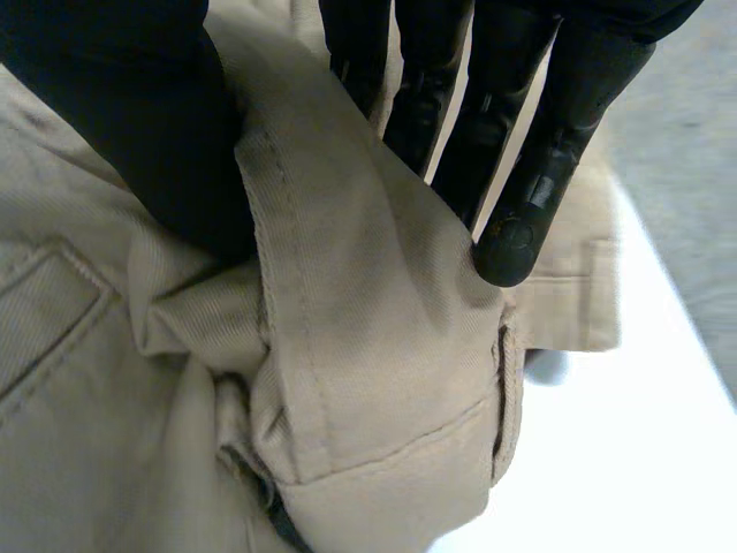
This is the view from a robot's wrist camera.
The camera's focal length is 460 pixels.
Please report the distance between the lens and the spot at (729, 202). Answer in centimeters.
52.6cm
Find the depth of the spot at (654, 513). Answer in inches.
11.1in
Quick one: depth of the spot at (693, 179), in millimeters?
562mm
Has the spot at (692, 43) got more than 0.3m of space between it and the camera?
Yes
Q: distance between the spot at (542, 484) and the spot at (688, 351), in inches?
13.5in
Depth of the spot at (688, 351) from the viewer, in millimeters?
470mm
